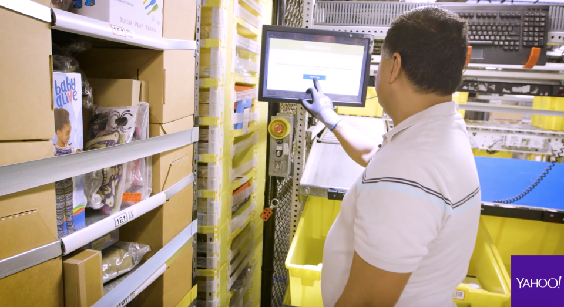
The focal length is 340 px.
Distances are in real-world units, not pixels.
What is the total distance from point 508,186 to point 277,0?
1835 millimetres

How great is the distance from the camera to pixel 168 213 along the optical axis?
1403mm

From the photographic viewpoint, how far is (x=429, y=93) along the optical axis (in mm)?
1019

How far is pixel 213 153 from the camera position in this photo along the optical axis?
70.6 inches

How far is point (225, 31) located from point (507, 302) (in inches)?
69.7

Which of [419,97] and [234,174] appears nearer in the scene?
[419,97]

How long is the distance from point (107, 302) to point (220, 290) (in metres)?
1.03

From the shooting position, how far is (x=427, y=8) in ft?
3.35

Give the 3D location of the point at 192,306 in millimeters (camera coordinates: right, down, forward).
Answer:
(-440, 755, 1683)

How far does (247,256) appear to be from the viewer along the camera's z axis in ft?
8.28

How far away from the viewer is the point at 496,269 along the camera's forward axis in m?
1.51

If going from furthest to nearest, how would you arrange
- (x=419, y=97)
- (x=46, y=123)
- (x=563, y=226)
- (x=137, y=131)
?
1. (x=563, y=226)
2. (x=137, y=131)
3. (x=419, y=97)
4. (x=46, y=123)

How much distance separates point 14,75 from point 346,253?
99 centimetres

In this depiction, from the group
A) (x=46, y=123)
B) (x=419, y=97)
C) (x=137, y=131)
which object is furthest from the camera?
(x=137, y=131)

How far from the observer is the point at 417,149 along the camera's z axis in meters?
0.91

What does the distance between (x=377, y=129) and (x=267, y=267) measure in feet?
4.44

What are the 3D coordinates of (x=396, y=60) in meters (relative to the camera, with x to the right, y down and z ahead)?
(0.34, -0.28, 1.03)

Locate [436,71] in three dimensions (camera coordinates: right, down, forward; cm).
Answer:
(44, -24, 97)

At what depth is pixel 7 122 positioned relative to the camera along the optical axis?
0.71m

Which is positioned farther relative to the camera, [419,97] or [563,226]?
[563,226]

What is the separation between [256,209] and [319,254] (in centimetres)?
69

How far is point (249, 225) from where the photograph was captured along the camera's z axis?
258cm
